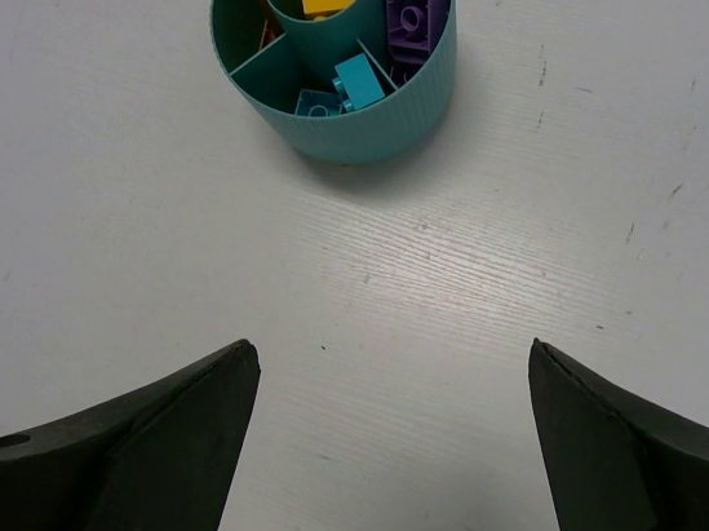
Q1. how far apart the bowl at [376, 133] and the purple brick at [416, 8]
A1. 7.5 centimeters

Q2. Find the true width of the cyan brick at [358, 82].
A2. 2.0 centimeters

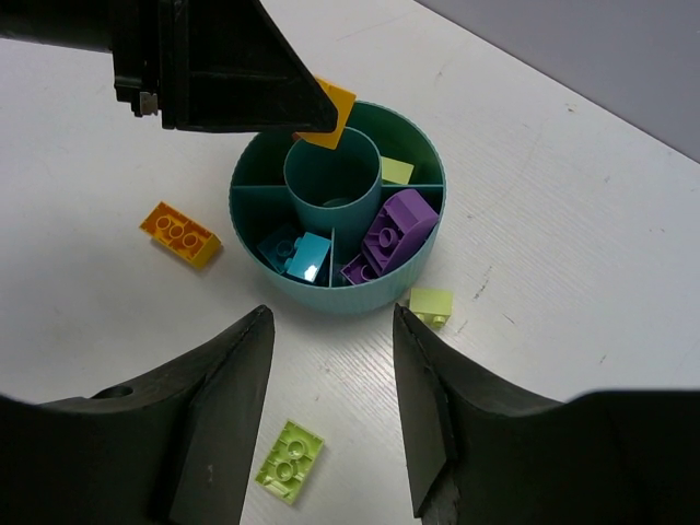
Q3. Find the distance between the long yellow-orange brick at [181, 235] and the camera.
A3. 37.2 centimeters

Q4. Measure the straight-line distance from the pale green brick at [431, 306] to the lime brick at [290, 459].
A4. 15.2 centimeters

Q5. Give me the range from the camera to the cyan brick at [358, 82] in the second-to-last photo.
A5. 28.9 centimeters

